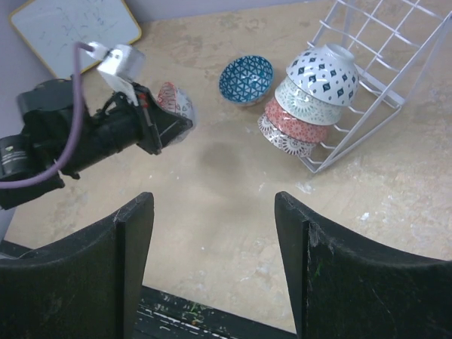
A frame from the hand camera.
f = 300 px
The Euclidean distance from the gripper fingertips to the dish rack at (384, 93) is 391 mm.
